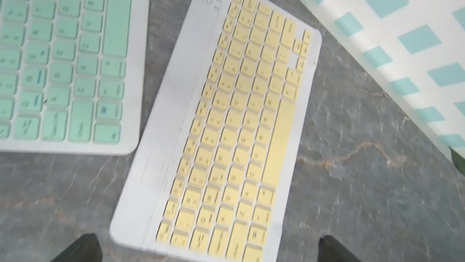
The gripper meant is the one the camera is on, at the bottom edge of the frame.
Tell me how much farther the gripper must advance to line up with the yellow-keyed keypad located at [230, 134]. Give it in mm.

120 mm

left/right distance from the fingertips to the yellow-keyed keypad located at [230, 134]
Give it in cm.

2.3 cm right

